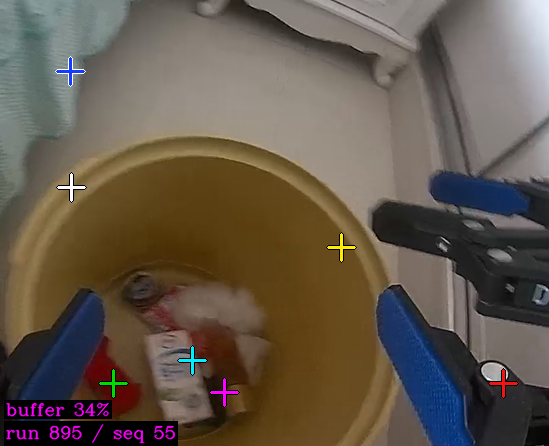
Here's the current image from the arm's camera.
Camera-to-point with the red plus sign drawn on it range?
~7.1 centimeters

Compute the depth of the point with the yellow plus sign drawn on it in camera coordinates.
~34.0 centimeters

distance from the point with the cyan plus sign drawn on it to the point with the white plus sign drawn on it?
~27.1 centimeters

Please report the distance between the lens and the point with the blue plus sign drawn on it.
~39.3 centimeters

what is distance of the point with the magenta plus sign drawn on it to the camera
~45.7 centimeters

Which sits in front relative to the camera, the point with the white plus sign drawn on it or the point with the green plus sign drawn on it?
The point with the white plus sign drawn on it

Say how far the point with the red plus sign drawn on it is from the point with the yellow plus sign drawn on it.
~27.0 centimeters

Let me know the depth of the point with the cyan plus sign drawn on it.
~43.7 centimeters

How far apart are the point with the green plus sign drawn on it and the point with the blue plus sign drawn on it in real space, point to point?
~37.0 centimeters

